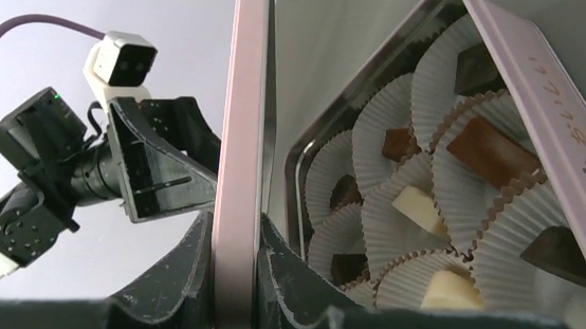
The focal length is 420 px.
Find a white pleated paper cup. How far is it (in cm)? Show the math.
Position in the image: (434, 96)
Opposite edges: (418, 145), (460, 18)
Size in pixels = √((460 - 418)² + (145 - 18)²) = 134 px
Real size ≈ 8.0 cm
Depth = focal length · real size / size in pixels = 420 · 8.0 / 134 = 25.1 cm
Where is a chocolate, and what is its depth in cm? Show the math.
Position in the image: (481, 146)
Opposite edges: (480, 174), (508, 137)
Size in pixels = √((508 - 480)² + (174 - 137)²) = 46 px
Real size ≈ 2.1 cm
Depth = focal length · real size / size in pixels = 420 · 2.1 / 46 = 19.2 cm
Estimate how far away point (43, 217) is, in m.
0.41
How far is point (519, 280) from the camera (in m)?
0.17
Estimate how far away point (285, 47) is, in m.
0.57
